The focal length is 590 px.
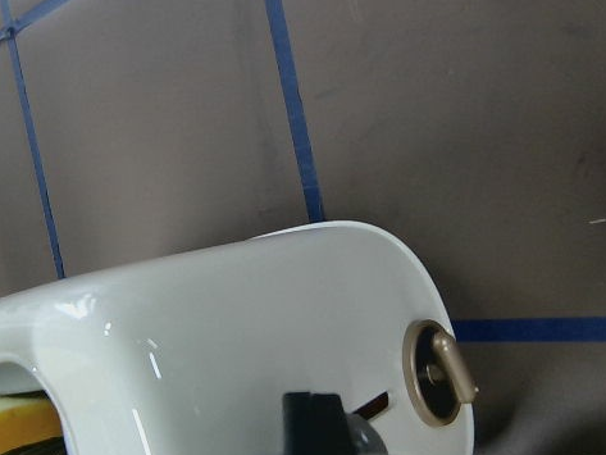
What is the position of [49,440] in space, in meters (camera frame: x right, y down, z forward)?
(-0.091, 0.077, 0.210)

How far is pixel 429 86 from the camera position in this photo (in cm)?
25.9

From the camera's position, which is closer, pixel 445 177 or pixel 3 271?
pixel 445 177

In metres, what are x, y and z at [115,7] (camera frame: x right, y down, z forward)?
(-0.118, -0.139, 0.363)

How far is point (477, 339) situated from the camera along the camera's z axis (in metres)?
0.267

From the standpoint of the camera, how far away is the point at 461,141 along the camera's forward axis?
0.255 meters

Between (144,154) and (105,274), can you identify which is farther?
(144,154)

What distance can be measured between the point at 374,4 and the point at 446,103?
56 mm

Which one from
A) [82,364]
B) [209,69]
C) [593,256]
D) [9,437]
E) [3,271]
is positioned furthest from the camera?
[3,271]

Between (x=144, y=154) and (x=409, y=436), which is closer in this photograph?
(x=409, y=436)

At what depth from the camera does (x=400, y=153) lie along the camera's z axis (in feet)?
0.893

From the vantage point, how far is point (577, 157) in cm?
23.1

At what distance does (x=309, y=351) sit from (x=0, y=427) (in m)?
0.100

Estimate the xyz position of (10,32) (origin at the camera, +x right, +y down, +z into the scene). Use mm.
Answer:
(-222, -148, 435)

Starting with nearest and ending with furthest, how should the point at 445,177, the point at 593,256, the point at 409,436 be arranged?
the point at 409,436 → the point at 593,256 → the point at 445,177

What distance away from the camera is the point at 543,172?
23.9 centimetres

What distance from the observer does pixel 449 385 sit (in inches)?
8.97

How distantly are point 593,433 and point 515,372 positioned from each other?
1.43 inches

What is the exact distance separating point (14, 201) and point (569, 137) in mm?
415

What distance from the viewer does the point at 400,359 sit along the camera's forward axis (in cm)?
21.9

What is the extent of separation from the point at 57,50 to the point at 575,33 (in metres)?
0.334

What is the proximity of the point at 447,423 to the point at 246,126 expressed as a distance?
18.1 centimetres

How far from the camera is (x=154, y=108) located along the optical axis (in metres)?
0.360
